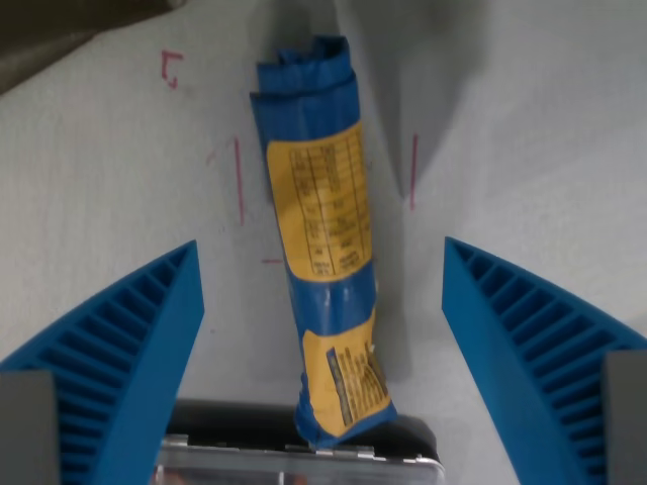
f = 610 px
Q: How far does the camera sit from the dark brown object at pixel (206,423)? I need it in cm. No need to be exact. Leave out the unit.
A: 27
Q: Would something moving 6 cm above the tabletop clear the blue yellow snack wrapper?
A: Yes.
